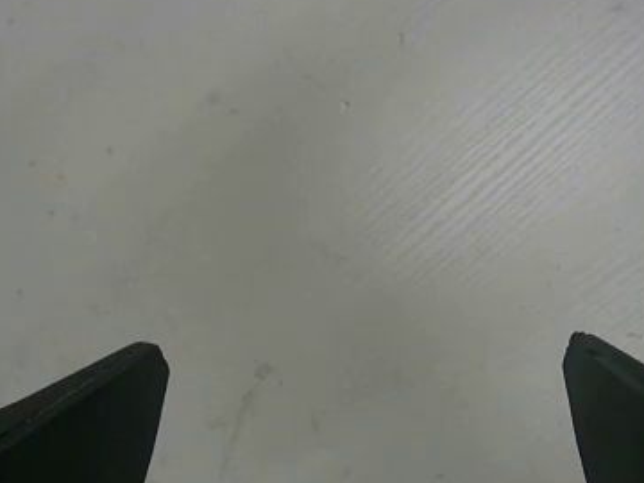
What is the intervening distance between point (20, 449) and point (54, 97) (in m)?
0.309

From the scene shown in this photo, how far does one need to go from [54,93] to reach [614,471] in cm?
33.6

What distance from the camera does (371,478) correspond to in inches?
11.62

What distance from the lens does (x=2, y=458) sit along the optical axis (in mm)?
90

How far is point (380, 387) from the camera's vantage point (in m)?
0.297

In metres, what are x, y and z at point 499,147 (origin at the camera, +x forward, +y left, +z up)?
(0.287, -0.074, 0.039)

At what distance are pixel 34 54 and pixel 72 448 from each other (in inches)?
12.46

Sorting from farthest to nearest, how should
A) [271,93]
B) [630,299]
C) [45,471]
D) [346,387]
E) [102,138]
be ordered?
[102,138] → [271,93] → [346,387] → [630,299] → [45,471]

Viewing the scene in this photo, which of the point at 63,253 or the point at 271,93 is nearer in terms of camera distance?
the point at 271,93

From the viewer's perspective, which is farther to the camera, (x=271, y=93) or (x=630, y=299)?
(x=271, y=93)

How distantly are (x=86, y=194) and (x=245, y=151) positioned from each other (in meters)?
0.088

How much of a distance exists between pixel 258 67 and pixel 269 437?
0.552ft

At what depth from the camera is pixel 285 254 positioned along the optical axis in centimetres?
31.8

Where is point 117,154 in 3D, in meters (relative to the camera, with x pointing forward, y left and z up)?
(0.354, 0.099, 0.042)

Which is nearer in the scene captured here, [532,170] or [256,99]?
[532,170]

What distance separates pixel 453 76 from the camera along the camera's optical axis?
0.974ft

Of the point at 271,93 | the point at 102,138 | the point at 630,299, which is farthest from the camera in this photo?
the point at 102,138

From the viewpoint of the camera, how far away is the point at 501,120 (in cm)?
28.7

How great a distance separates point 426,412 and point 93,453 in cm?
19.4

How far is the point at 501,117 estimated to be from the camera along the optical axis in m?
0.288

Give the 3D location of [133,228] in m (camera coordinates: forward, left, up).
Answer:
(0.347, 0.090, 0.006)

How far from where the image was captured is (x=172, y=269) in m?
0.337

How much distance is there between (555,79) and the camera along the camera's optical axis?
0.281 metres
